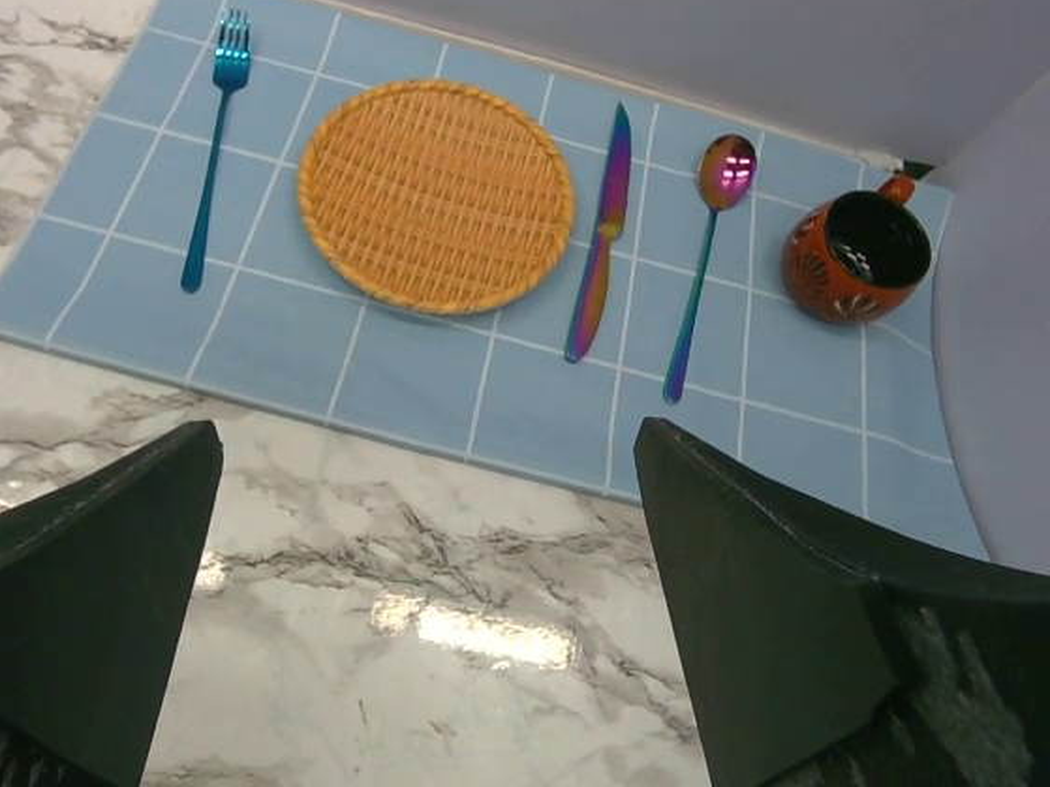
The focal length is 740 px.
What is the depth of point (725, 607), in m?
0.10
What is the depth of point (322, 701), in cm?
36.9
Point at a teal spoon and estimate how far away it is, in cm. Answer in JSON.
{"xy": [731, 158], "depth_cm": 51.4}
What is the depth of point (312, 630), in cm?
38.2
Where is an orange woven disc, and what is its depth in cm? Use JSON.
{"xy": [434, 190], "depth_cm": 48.9}
